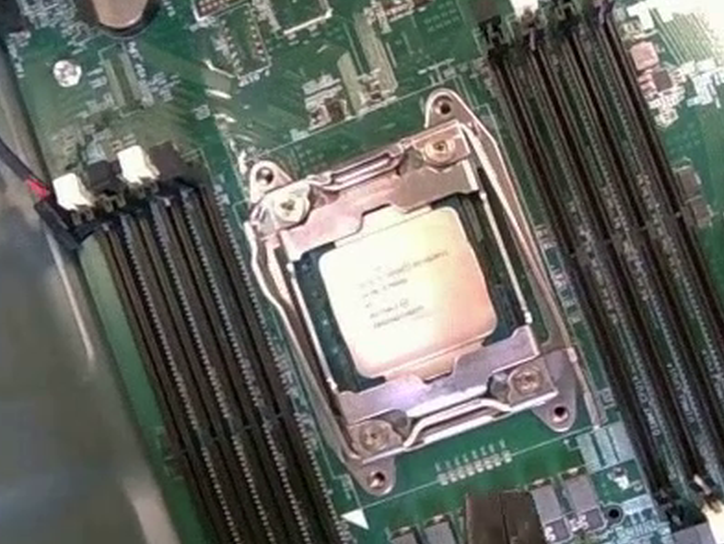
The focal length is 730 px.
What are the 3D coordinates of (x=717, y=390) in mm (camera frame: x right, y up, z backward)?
(99, -33, -191)

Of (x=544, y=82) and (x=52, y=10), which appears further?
(x=52, y=10)

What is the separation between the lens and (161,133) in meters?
0.228

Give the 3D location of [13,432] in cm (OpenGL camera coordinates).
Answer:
(-8.2, -3.8, -17.9)

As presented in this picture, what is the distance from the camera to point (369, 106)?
0.707ft

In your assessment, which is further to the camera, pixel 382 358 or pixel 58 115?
pixel 58 115

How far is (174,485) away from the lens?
221 millimetres

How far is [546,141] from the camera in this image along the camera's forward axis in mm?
204

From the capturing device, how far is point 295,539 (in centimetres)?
20.9

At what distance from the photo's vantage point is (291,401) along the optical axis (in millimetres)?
216

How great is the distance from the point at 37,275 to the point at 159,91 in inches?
2.55

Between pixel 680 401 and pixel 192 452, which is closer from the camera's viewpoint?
pixel 680 401

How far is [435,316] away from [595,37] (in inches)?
3.52

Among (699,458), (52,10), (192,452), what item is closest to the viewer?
(699,458)

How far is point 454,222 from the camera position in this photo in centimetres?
20.2

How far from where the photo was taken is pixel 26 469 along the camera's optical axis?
7.05 inches

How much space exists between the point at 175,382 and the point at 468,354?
0.289ft

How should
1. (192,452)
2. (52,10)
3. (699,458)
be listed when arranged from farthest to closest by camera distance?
(52,10) → (192,452) → (699,458)

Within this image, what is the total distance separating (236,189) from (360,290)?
0.050 m

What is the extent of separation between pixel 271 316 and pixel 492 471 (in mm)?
79

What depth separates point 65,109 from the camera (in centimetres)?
23.4

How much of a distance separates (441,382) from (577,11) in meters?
0.107

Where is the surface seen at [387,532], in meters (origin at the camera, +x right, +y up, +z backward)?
(0.007, -0.076, -0.207)
